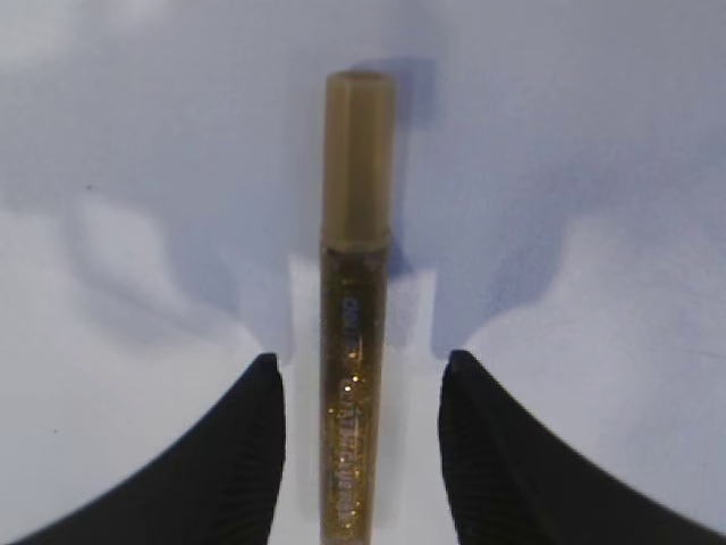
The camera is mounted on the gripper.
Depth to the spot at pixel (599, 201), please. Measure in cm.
Its depth is about 11.8 centimetres.
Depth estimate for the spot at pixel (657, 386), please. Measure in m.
Depth: 0.140 metres.
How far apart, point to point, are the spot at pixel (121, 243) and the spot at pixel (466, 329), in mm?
Roughly 82 millimetres.
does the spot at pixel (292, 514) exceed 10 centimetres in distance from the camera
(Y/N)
Y
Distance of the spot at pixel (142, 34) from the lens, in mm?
Estimated at 106 millimetres.
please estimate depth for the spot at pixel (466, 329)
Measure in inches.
Approximately 5.3 inches.
